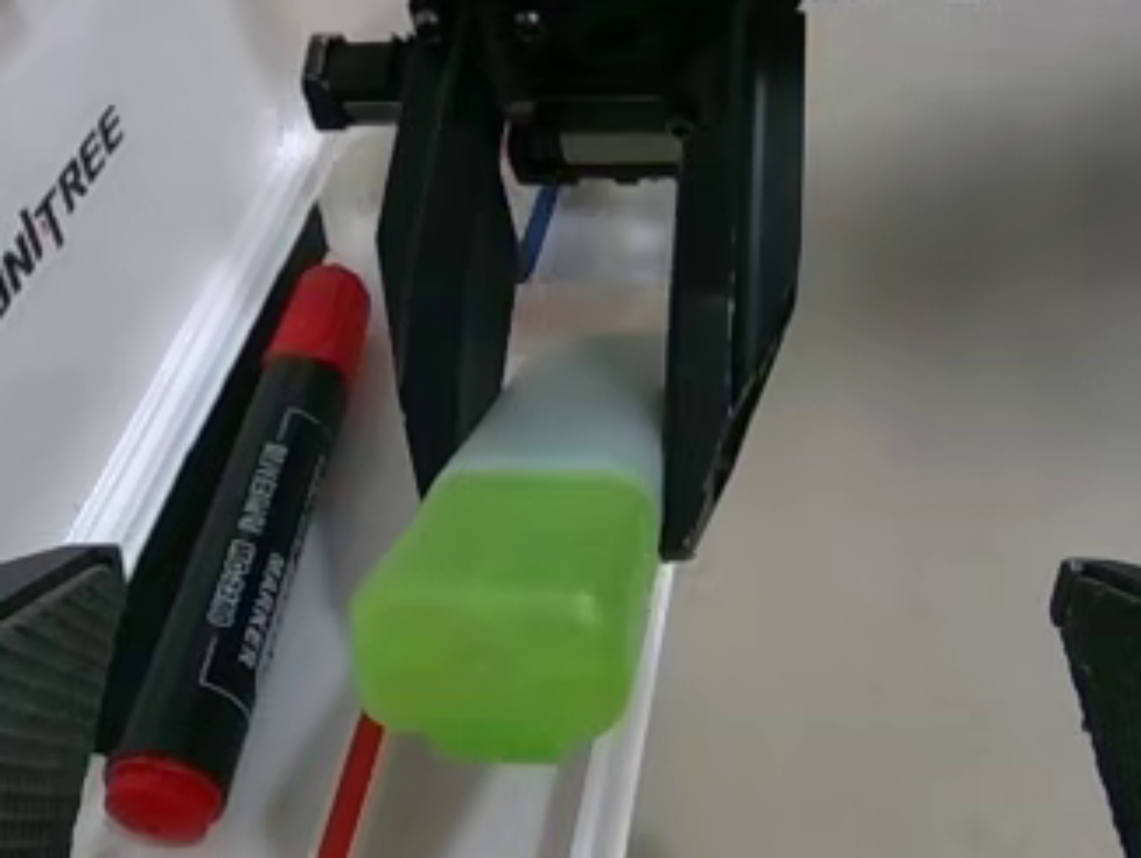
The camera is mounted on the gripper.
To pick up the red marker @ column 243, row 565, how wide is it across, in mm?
16 millimetres.
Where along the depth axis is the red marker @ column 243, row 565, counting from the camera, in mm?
210 millimetres.
